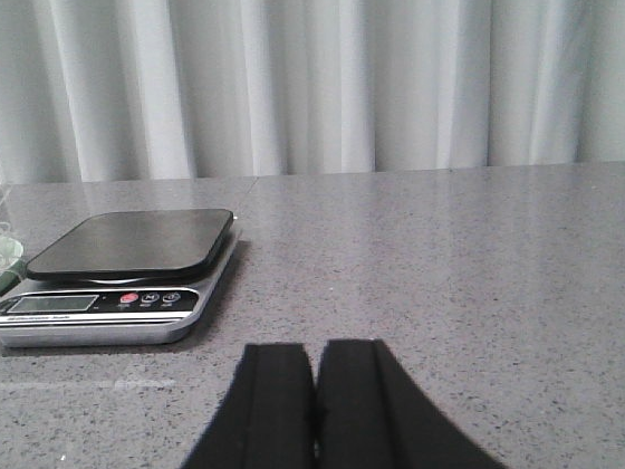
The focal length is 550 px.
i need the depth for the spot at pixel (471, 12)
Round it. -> 71 cm.
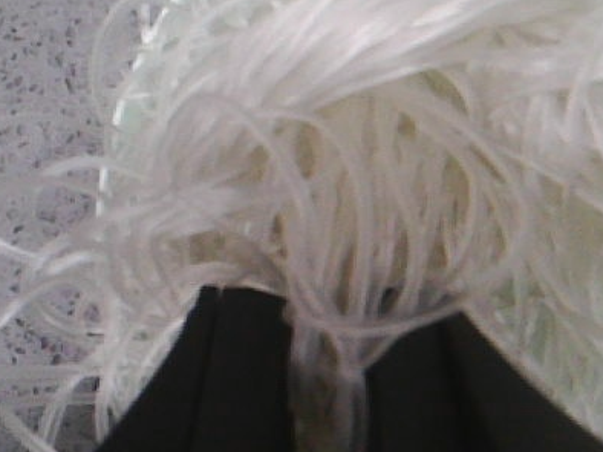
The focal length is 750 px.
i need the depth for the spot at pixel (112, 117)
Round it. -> 17 cm.
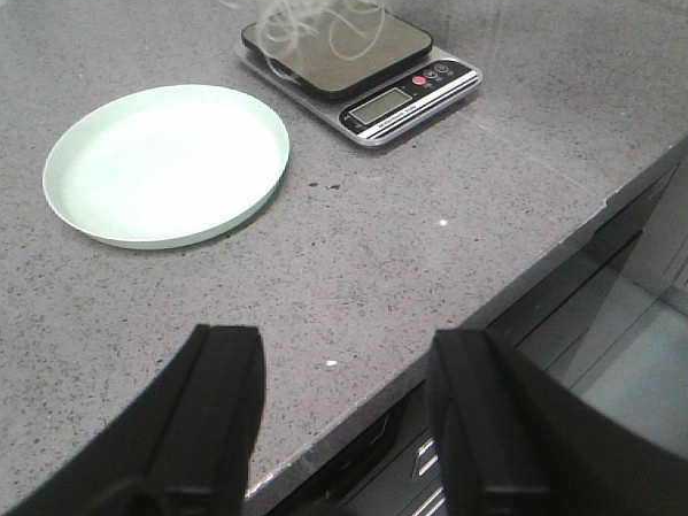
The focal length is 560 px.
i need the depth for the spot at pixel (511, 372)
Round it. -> 9 cm.
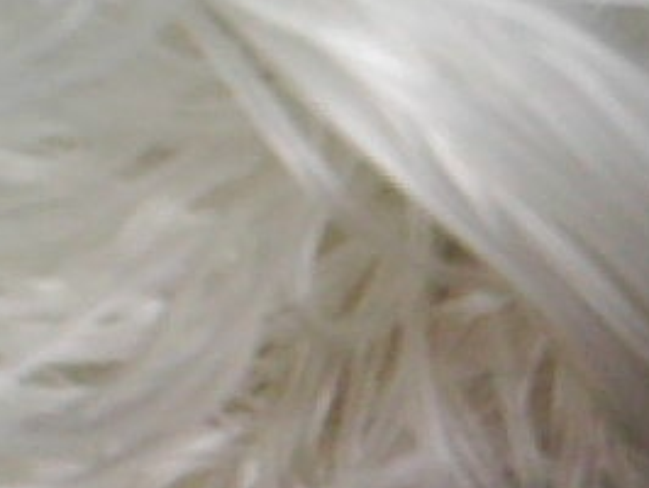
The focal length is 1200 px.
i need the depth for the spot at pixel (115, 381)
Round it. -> 12 cm.
